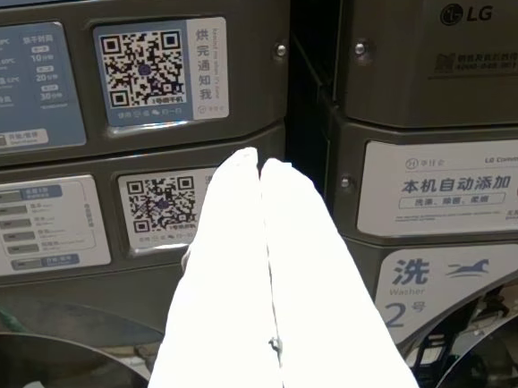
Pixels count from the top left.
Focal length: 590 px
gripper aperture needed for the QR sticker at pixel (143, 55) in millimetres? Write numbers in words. sixty-two millimetres
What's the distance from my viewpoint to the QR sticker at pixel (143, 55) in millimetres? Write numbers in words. four hundred fifty-one millimetres
